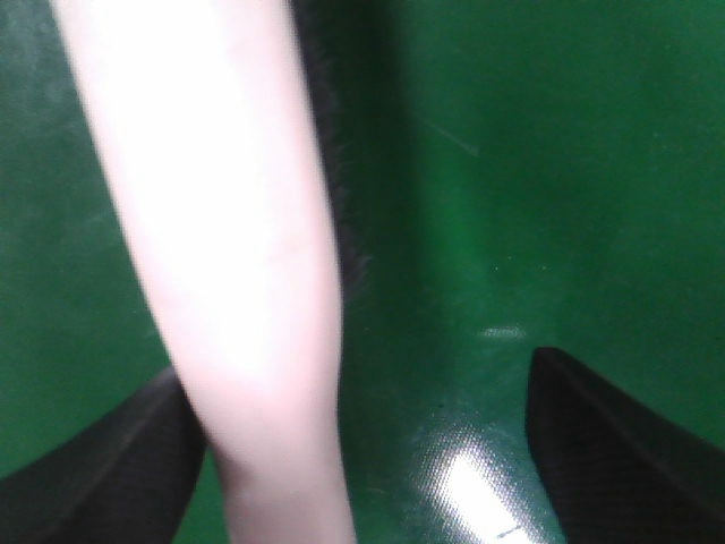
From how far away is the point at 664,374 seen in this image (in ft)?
0.54

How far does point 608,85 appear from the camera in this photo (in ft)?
0.48

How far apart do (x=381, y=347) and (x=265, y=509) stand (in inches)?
2.69

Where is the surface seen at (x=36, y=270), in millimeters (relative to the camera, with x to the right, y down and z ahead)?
(-99, 5, 170)

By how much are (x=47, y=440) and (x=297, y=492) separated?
11.8 cm

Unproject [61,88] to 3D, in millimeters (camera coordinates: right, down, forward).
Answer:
(-84, -46, 156)

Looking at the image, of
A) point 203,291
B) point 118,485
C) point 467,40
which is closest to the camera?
point 118,485

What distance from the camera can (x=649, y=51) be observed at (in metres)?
0.14

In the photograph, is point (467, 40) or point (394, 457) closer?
point (467, 40)

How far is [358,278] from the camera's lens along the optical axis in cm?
16.3

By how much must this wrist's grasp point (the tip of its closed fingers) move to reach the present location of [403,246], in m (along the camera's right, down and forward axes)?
(0.011, -0.032, 0.040)

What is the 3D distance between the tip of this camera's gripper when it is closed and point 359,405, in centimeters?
5.6

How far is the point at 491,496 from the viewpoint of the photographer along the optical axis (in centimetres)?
17.6

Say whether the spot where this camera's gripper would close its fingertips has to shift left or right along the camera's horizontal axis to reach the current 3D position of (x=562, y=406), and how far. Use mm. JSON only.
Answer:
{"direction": "right", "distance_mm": 37}

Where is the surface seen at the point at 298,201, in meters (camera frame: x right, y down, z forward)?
(-0.012, -0.010, 0.100)

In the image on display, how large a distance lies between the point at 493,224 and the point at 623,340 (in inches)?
2.01

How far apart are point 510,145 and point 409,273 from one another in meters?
0.04

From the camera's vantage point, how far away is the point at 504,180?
15.4 cm

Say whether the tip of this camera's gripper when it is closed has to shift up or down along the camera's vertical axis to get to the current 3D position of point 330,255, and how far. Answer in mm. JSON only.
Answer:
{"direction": "up", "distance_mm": 30}

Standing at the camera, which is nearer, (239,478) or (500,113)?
(239,478)

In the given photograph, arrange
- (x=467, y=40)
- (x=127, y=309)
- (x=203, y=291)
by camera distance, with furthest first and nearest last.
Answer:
(x=127, y=309), (x=467, y=40), (x=203, y=291)

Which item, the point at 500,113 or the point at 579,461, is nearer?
the point at 579,461

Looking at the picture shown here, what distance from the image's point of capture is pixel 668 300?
15.8cm

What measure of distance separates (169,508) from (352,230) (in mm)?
86

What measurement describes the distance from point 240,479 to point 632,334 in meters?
0.12

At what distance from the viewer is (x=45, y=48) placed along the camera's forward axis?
15.3 cm

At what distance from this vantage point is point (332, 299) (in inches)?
4.24
